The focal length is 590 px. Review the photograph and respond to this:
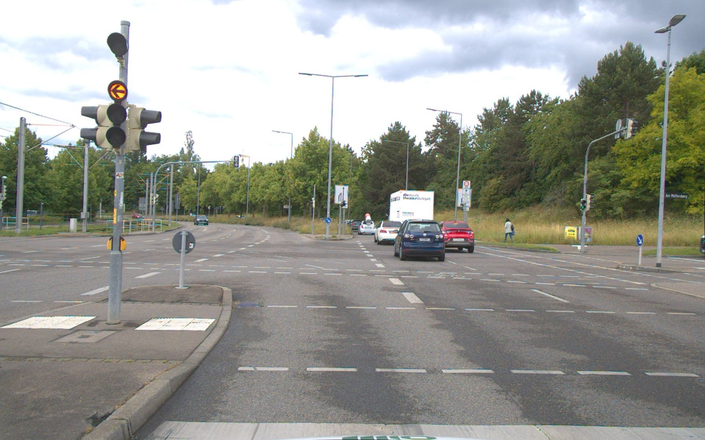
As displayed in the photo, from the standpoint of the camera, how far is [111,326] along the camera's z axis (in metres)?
7.85

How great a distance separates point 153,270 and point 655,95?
46.1 m

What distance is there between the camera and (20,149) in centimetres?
6752

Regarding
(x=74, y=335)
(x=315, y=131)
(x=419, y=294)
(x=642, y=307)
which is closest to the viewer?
(x=74, y=335)

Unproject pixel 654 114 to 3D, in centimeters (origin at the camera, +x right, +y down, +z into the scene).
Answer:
(2402, -786, 4798)

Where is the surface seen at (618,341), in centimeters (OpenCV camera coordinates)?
(337, 155, 768)

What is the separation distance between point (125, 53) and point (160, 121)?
94cm

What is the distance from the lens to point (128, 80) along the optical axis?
792 cm

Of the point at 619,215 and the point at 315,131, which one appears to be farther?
the point at 315,131

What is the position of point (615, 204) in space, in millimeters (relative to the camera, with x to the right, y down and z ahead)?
(21099, -901, 48691)

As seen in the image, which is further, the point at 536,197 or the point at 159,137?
the point at 536,197

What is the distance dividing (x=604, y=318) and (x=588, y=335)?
170 cm

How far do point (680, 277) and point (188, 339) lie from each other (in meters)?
15.2

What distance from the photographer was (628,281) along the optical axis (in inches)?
619

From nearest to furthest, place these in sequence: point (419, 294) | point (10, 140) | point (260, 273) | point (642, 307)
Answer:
1. point (642, 307)
2. point (419, 294)
3. point (260, 273)
4. point (10, 140)

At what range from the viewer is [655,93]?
5003 centimetres

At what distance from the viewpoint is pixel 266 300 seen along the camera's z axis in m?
10.8

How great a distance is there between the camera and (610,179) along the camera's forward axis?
49.1 meters

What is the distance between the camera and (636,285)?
14.6 metres

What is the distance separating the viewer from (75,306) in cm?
947

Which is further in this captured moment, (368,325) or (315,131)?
(315,131)

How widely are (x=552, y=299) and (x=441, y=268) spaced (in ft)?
24.2

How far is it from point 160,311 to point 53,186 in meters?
68.2
